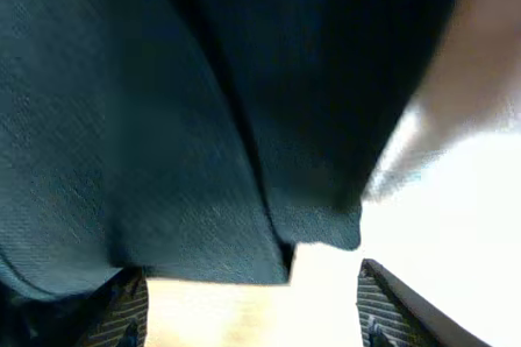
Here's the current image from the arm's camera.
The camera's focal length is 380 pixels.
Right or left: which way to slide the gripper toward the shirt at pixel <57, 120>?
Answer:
Left
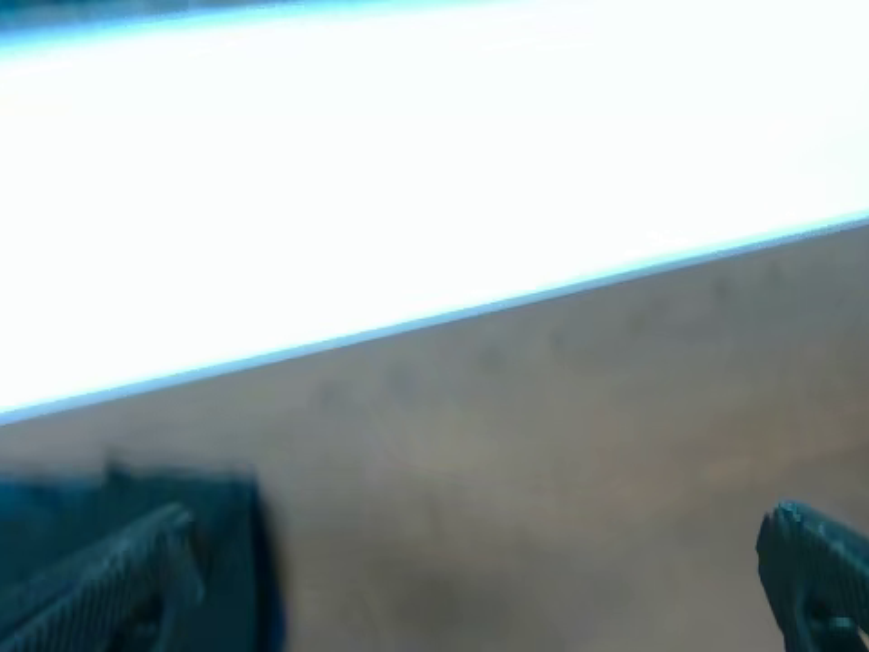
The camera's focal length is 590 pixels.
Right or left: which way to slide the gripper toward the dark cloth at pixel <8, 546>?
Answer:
Left
